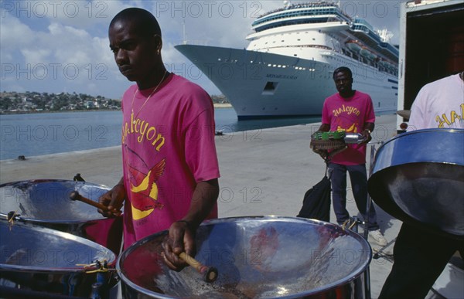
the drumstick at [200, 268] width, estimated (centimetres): 2.5
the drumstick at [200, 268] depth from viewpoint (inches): 65.2
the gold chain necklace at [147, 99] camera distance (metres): 2.195
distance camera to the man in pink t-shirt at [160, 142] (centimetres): 210.8
